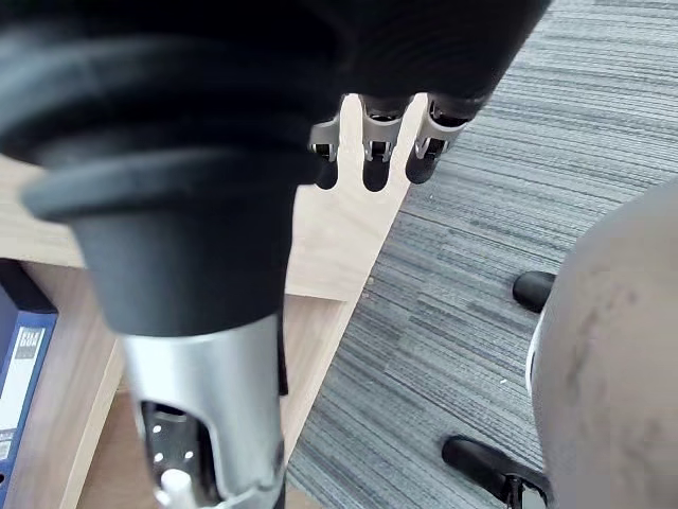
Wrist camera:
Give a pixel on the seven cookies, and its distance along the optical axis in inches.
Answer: no seven cookies in view
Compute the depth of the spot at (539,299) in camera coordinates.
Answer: approx. 20.3 inches
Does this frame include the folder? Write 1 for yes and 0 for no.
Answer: 1
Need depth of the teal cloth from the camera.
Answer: not in frame
